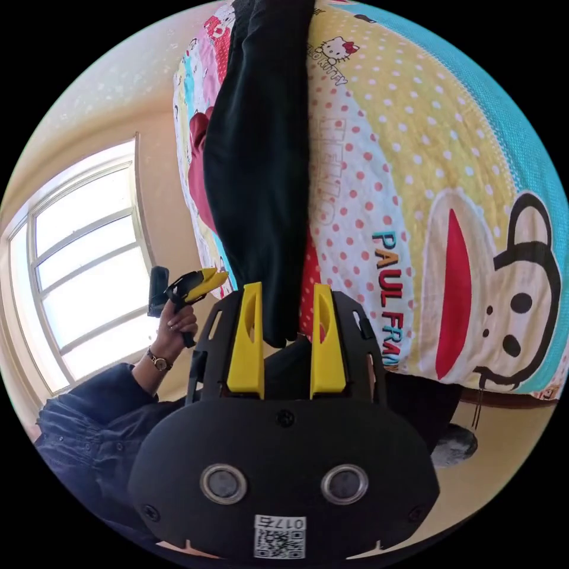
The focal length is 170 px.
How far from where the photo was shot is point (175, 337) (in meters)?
0.29

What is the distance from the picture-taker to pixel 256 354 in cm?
7.2

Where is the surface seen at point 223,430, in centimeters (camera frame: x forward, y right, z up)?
(4.0, -1.9, -4.4)

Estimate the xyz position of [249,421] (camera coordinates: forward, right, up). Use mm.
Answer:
(43, -11, -42)

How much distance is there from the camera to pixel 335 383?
61mm

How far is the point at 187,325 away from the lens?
0.29 m

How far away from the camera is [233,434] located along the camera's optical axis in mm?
39

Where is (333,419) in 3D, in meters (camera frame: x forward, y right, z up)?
(0.043, 0.016, -0.042)

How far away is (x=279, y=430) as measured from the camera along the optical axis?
0.135 ft

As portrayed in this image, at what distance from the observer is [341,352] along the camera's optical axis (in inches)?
2.85

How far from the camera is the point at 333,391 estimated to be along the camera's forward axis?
5.9cm

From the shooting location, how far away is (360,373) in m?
0.06
